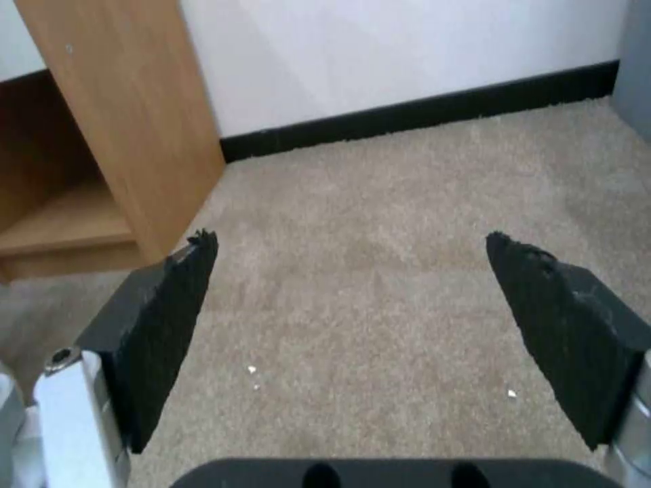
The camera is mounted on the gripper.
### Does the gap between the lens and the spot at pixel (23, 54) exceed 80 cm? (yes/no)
No

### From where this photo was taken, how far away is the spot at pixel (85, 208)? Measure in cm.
66.8 cm.

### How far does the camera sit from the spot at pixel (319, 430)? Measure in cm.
Around 33.2 cm.

